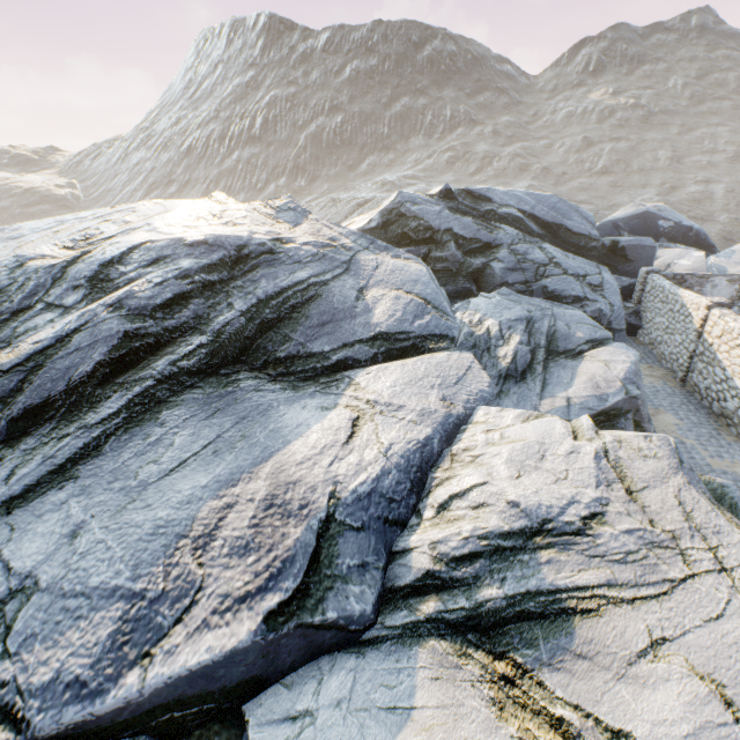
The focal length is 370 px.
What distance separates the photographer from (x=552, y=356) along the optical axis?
11906 millimetres

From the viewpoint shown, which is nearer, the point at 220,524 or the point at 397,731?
the point at 397,731

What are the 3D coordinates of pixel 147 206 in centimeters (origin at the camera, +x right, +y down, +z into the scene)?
(-772, -568, 1284)

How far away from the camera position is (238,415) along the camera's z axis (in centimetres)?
736

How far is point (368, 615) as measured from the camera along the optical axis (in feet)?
15.0

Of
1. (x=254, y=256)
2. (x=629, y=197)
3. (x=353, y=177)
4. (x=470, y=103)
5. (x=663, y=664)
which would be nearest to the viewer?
(x=663, y=664)

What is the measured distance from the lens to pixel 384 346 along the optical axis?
977 cm

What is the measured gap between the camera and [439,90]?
79250 mm

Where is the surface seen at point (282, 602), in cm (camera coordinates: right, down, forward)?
(-103, 275, 437)

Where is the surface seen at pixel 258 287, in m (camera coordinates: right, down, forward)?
(-2.98, -2.21, 9.89)

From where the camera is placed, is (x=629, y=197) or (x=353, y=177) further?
(x=353, y=177)

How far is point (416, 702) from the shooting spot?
13.4 ft

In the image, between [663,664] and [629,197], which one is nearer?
[663,664]

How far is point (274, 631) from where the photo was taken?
4238 millimetres

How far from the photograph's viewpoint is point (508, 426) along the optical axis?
6773mm

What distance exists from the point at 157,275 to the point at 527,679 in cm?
1002

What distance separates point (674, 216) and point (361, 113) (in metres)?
71.0

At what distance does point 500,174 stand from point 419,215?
167ft

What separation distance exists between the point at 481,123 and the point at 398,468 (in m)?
88.5

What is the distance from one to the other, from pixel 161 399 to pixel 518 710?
740 cm

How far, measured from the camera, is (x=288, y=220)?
45.5 feet

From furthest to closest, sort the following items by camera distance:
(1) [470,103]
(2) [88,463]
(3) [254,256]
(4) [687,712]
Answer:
(1) [470,103] → (3) [254,256] → (2) [88,463] → (4) [687,712]

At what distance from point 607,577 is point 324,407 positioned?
522 centimetres
